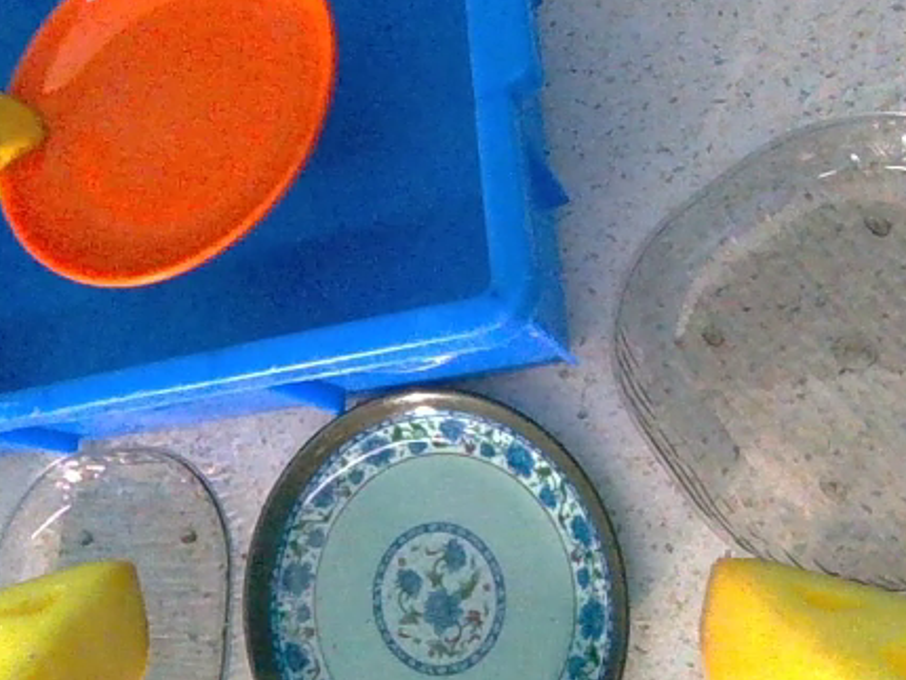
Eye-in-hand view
Prompt: Is the hand placed to the right of the orange plate at column 180, row 72? Answer yes or no.
Response: yes

Prompt: As the image shows it, is the plastic bin at column 403, row 266 left or right of the orange plate at column 180, row 72?
Response: right

Prompt: Is the blue patterned plate at column 437, row 588 more than 500 mm distant from the gripper fingertips along a straight line? Answer yes or no.
Response: no

